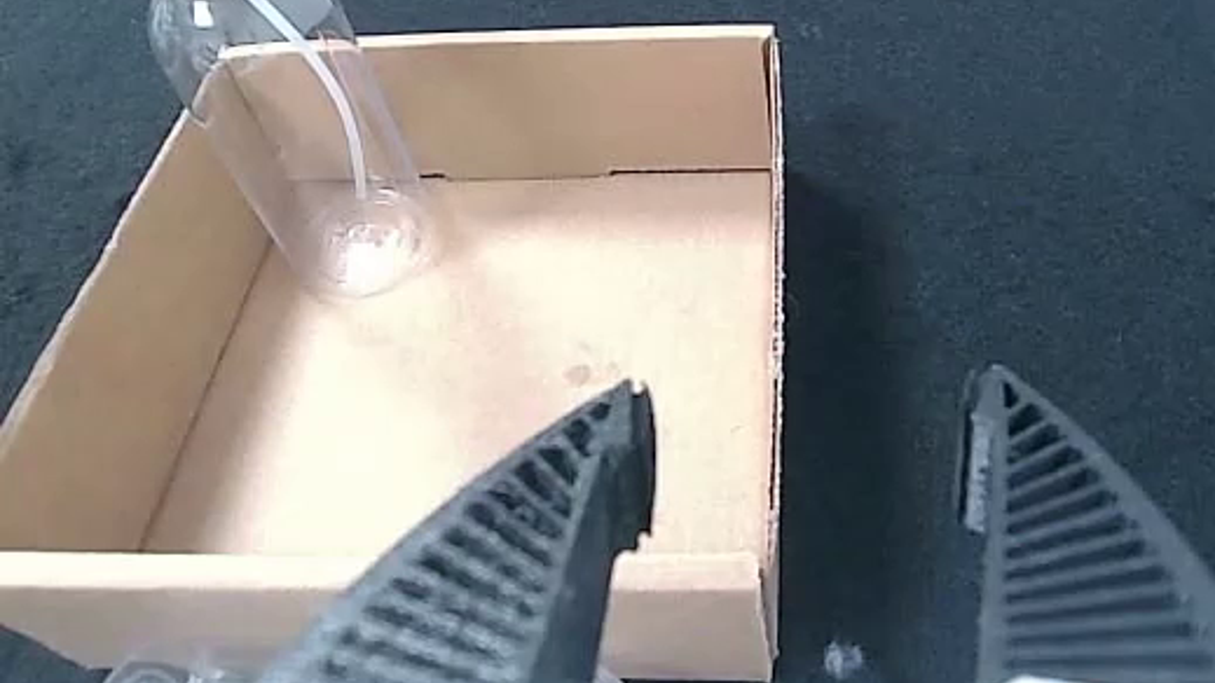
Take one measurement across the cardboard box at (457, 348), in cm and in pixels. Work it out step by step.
Real size ≈ 15.5 cm
Opposite edges: (49, 342), (777, 354)
Size in pixels = √((777 - 49)² + (354 - 342)²) = 728 px
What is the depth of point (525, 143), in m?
0.285
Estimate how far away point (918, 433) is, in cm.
24.2
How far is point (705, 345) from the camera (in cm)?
25.8
